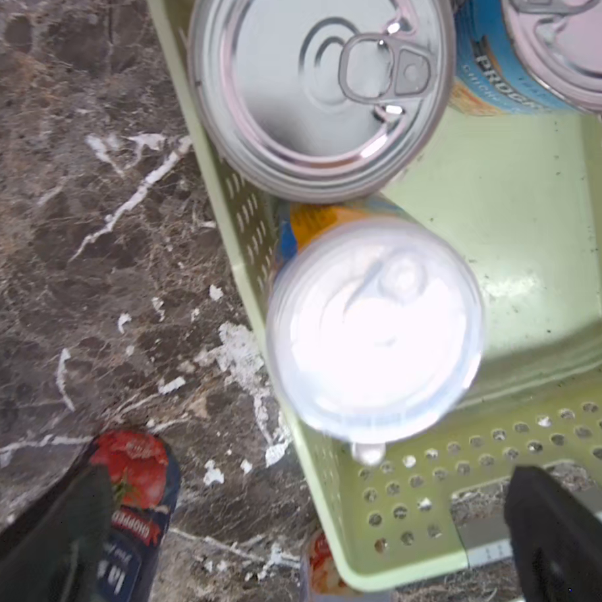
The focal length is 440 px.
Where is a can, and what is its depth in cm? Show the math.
Position in the image: (323, 12)
Endpoints: (188, 39), (452, 67)
Apparent size = √((452 - 188)² + (67 - 39)²) = 265 px
Physical size ≈ 8.3 cm
Depth = focal length · physical size / apparent size = 440 · 8.3 / 265 = 13.8 cm
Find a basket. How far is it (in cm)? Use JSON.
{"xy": [582, 210], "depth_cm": 27.0}
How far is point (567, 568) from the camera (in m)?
0.081
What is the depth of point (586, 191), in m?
0.267
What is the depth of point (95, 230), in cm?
26.6
